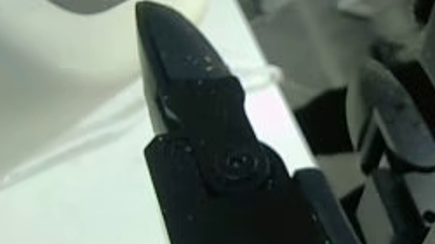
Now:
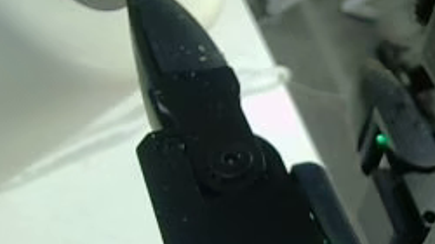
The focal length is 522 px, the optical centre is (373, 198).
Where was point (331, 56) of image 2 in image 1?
[326, 54]
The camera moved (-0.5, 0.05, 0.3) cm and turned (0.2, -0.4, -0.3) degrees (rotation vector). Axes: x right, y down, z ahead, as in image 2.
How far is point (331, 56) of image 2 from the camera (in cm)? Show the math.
Same point in image 1: (326, 54)
Lens distortion: small
With the camera's turn undone = (326, 54) rotated by (-0.2, 0.4, 0.3) degrees = (330, 56)
Parallax in x = 330 - 331 = -1 px, too small to triangulate
Estimated depth ≈ 272.8 cm
